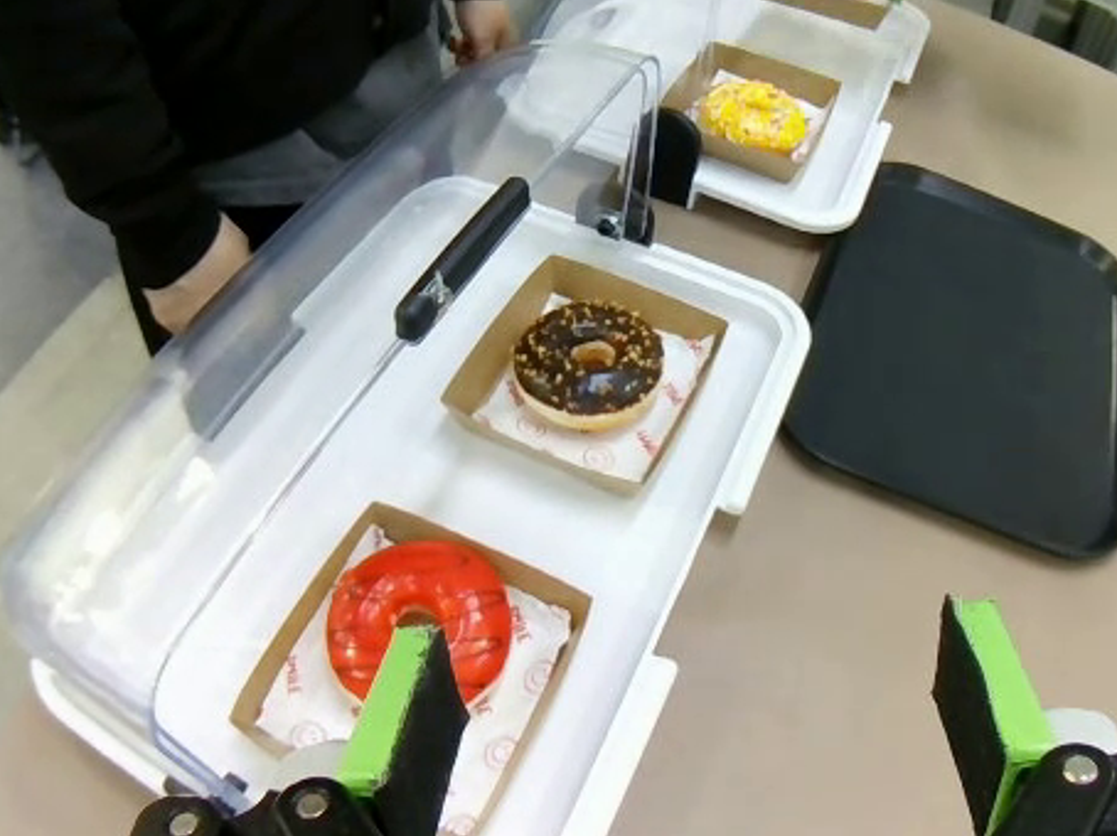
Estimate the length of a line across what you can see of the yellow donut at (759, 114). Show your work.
Physical span ≈ 9.0 cm
Edge pixels: (701, 104), (805, 122)
Span in the image = sqrt((805 - 701)^2 + (122 - 104)^2) = 106 px
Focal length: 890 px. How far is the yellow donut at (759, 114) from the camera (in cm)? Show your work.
Depth = focal length * physical span / span in the image = 890 * 9.0 / 106 = 75.6 cm
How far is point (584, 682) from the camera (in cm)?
43.4
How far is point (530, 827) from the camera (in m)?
0.383
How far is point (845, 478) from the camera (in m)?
0.544
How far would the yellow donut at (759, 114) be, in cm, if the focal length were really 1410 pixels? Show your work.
Depth = focal length * physical span / span in the image = 1410 * 9.0 / 106 = 119.7 cm
